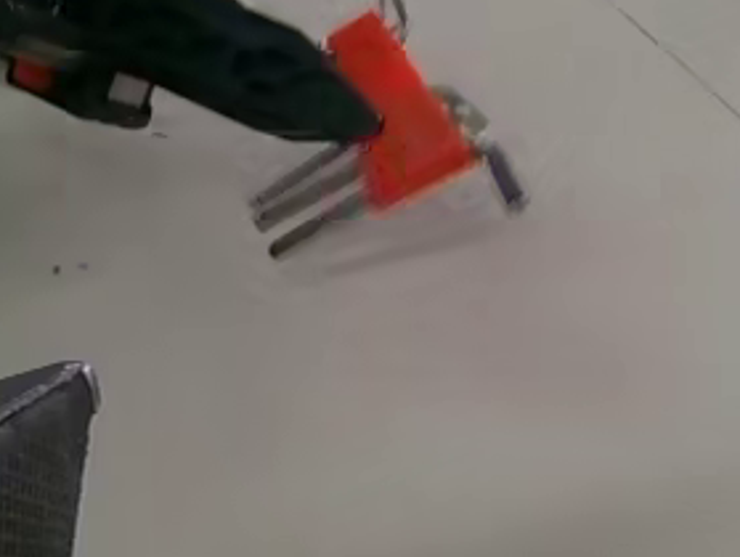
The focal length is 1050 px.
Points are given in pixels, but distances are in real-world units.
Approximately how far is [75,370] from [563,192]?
11.34 inches

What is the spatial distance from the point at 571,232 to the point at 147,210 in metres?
0.139

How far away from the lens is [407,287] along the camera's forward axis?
32.3 cm

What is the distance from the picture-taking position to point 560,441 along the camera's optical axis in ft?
0.927

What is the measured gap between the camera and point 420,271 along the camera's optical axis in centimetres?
32.9

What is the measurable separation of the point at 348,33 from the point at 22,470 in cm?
23.2

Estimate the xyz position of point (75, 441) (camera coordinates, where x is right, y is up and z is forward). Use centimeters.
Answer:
(-2.7, -1.5, 9.3)

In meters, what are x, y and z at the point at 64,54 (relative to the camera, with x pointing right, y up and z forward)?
(-0.084, 0.062, 0.287)

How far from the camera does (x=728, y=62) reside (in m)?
0.444

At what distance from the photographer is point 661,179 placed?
0.379 metres

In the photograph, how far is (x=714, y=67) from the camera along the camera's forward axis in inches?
17.31

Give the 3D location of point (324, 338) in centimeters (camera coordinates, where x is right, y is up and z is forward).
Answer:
(-1.3, -1.8, 30.6)

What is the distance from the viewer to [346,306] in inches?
12.42

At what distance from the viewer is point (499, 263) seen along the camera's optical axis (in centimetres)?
33.5

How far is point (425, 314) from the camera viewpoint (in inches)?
12.43
